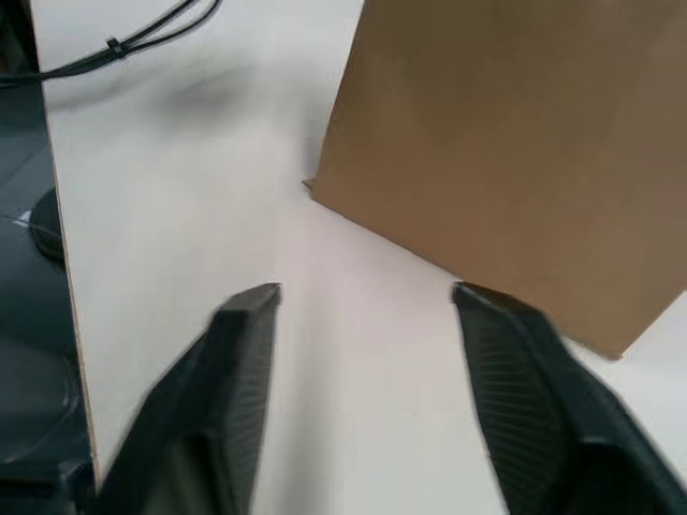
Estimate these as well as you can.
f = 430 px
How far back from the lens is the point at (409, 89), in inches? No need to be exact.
8 in
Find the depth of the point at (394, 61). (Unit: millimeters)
201 mm
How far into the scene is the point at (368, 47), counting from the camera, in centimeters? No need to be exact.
20 cm
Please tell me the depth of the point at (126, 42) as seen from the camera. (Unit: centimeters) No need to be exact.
31 cm
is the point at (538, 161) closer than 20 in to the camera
yes
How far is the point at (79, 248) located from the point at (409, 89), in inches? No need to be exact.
7 in
